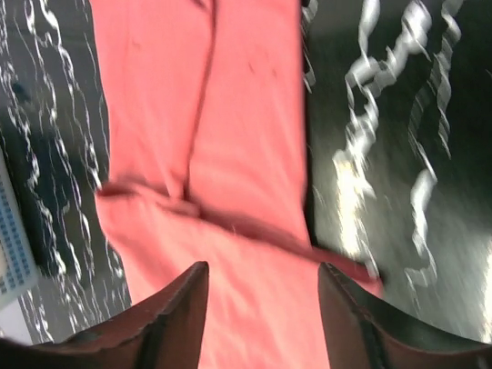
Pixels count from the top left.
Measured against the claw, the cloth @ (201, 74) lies left.
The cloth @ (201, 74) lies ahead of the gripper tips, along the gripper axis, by 0.179 m.
